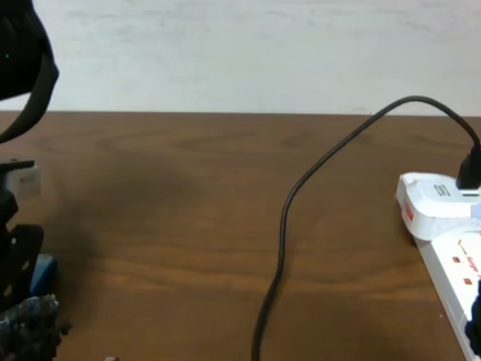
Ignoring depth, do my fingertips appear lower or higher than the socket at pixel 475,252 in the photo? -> In the photo, the fingertips appear lower than the socket at pixel 475,252.
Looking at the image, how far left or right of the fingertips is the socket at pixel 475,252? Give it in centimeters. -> The side offset from the fingertips to the socket at pixel 475,252 works out to 16.2 centimeters right.
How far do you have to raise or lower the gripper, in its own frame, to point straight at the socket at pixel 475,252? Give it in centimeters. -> The up/down offset of the socket at pixel 475,252 from the tool axis, in the tool frame, is 10.2 centimeters down.
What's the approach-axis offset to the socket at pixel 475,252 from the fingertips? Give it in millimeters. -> The socket at pixel 475,252 lies ahead of the gripper tips, along the gripper axis, by 182 millimeters.
